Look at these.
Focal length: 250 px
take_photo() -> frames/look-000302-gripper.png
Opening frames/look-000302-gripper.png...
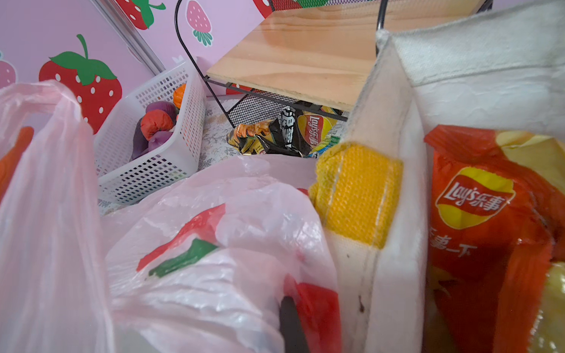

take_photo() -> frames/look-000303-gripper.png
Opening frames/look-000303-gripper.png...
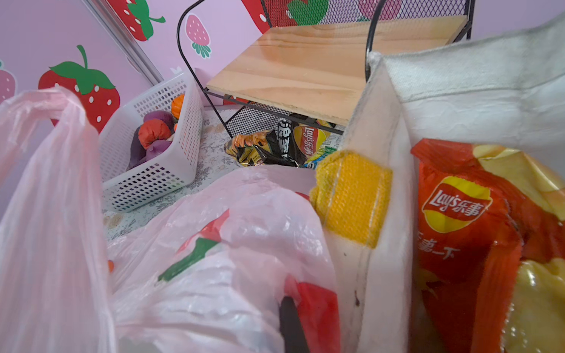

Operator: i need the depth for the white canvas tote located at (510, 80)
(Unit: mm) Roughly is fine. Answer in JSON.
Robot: {"value_mm": 122}
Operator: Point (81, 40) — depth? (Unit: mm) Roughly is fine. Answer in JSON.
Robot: {"value_mm": 614}
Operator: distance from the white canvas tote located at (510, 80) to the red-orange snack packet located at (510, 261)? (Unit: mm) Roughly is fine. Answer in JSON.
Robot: {"value_mm": 81}
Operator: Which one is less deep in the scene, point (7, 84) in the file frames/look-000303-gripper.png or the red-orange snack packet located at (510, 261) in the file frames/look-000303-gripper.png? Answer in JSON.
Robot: {"value": "red-orange snack packet located at (510, 261) in the file frames/look-000303-gripper.png"}
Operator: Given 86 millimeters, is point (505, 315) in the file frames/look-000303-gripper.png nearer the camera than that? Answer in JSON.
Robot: {"value": false}
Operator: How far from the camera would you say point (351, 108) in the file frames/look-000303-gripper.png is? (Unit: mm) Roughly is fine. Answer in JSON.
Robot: {"value_mm": 211}
